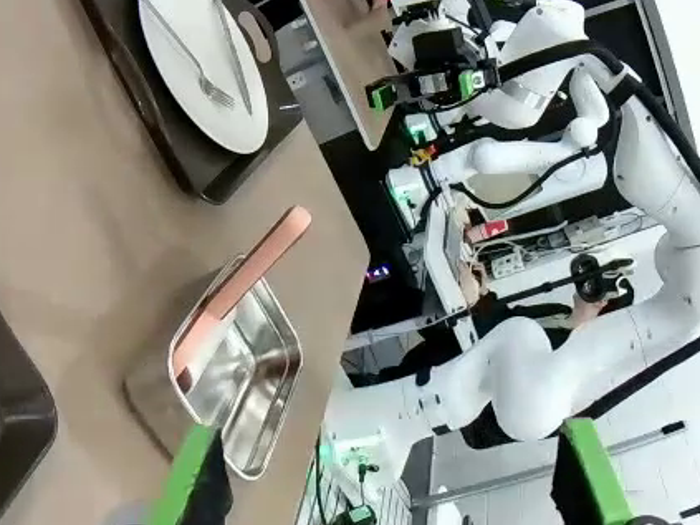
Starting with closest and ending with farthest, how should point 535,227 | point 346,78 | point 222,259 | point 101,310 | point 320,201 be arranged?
1. point 101,310
2. point 222,259
3. point 320,201
4. point 346,78
5. point 535,227

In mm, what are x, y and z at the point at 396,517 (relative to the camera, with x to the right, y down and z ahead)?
(89, 512, 1134)

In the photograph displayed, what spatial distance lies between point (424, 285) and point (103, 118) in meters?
1.790

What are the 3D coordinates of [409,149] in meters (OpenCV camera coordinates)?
(0.239, -0.457, 2.406)

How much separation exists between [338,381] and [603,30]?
3.888 metres

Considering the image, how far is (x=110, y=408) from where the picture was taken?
386 mm

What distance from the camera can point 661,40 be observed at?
3768 mm

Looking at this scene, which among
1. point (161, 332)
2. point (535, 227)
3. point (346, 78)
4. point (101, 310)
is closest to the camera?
point (101, 310)

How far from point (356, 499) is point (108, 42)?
2.590ft

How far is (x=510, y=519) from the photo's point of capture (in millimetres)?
2699

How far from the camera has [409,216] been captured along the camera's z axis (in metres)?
2.015

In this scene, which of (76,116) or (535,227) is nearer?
(76,116)

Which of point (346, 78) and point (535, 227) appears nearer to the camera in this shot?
point (346, 78)

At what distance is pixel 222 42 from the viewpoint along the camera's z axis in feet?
2.453

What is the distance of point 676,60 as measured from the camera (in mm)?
3772

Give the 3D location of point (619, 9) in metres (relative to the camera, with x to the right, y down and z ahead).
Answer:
(1.937, -1.854, 3.806)

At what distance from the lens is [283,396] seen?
513 millimetres

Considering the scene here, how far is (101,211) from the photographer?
0.446 metres

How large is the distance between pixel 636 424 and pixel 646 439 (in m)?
2.238

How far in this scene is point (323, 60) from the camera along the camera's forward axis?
1.828 m

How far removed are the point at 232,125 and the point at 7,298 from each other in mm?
405

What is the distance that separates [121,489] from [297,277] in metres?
0.406
